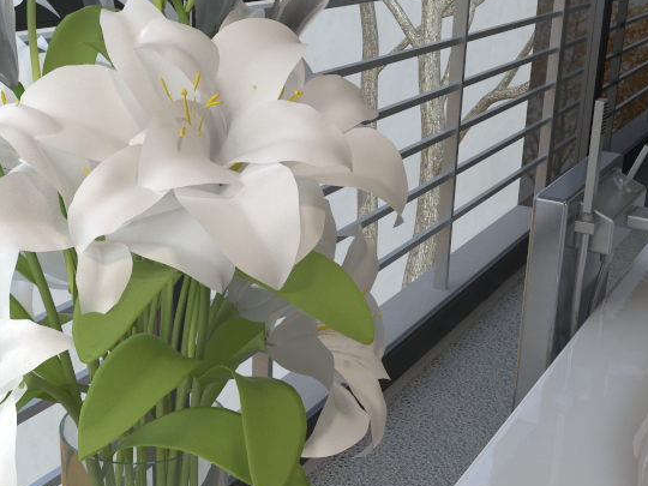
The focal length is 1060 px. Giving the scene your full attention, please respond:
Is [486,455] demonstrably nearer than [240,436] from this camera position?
No

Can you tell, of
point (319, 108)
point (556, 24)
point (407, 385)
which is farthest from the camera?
point (556, 24)

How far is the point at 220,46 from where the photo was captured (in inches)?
29.6

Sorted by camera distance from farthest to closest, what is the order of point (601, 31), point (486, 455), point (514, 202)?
point (514, 202) → point (601, 31) → point (486, 455)

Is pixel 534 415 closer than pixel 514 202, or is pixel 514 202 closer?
pixel 534 415

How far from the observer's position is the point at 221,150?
2.52 ft

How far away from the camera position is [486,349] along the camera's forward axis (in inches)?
114

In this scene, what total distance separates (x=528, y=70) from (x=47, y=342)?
3.83 metres

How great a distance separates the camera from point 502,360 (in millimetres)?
2820

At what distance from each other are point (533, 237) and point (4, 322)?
1194 mm

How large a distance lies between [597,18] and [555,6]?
7.72 feet

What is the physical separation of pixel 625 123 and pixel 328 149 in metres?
3.44

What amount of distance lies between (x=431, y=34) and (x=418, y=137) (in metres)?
8.21

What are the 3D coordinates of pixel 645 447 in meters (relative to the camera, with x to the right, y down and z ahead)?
(0.44, 0.28, 1.44)

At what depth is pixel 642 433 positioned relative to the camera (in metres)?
1.46

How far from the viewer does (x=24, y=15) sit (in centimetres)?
134

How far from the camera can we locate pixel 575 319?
1831 mm

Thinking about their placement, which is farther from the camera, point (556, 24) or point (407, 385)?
point (556, 24)

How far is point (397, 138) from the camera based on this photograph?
3265 millimetres

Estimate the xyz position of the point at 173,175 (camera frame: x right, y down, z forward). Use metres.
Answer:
(-0.10, -0.04, 0.69)

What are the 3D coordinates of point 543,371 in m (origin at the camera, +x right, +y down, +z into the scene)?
(0.38, 0.22, 1.82)

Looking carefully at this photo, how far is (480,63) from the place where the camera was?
382 centimetres

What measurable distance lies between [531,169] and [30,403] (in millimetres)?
3199
